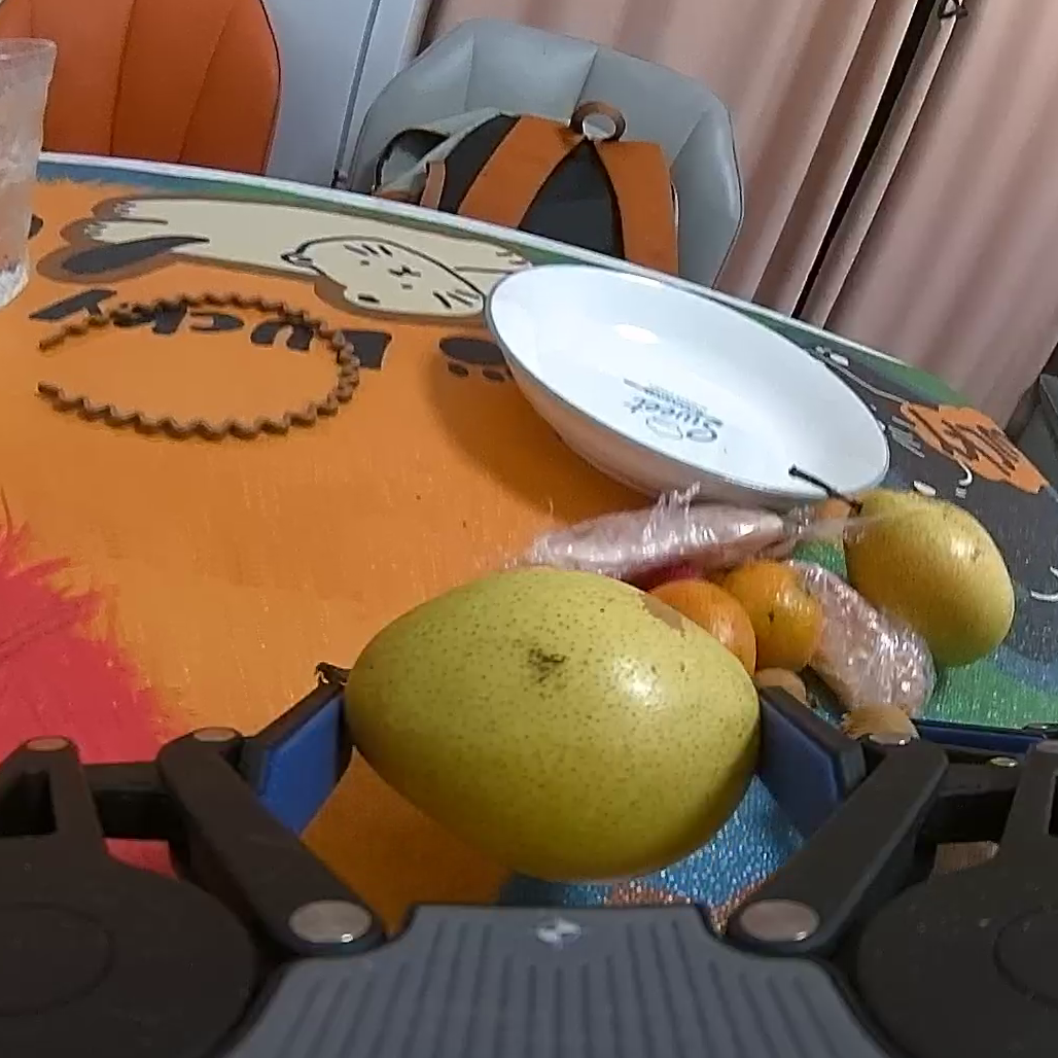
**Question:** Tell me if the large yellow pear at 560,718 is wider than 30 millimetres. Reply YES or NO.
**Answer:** YES

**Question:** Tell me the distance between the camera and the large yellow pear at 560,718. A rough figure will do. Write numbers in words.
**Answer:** one hundred seventeen millimetres

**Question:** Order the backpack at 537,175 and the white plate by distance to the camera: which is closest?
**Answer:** the white plate

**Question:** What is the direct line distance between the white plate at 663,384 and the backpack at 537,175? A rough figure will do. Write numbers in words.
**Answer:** four hundred ninety-six millimetres

